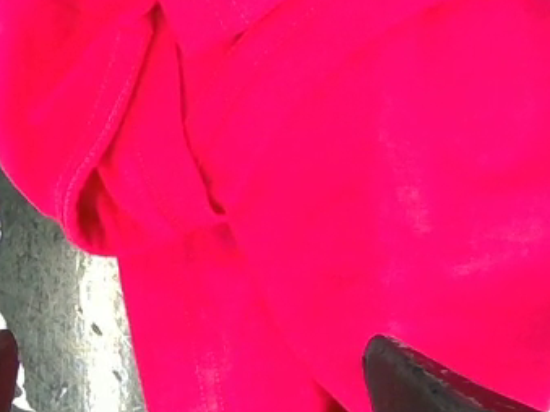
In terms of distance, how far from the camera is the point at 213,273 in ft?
0.691

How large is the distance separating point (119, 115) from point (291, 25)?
0.060 meters

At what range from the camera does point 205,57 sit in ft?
0.650

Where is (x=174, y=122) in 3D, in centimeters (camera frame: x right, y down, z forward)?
(-3.2, -2.6, 20.2)

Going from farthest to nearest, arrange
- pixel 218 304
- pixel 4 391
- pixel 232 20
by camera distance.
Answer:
pixel 218 304
pixel 232 20
pixel 4 391

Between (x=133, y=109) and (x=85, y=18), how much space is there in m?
0.032

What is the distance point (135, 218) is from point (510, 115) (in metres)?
0.127

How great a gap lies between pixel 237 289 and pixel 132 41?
0.284 ft

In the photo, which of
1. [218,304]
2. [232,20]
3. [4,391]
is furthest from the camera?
[218,304]

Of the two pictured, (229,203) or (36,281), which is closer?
(229,203)

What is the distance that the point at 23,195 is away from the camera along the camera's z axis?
0.744 feet

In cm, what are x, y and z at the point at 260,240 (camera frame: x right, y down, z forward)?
(-0.5, 1.1, 20.2)

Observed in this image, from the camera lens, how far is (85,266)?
0.748 ft

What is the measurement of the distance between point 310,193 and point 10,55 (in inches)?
4.05

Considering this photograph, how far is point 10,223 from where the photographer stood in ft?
0.744

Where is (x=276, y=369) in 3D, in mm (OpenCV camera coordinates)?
(0, 54, 208)

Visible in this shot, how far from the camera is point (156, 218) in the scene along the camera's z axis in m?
0.208

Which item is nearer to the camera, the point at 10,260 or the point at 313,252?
the point at 313,252

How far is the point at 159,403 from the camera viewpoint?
0.221 meters

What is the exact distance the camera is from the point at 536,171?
220 mm

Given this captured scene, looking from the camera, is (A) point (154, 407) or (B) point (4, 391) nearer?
(B) point (4, 391)

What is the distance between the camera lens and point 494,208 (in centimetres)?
21.4

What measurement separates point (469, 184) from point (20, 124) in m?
0.149
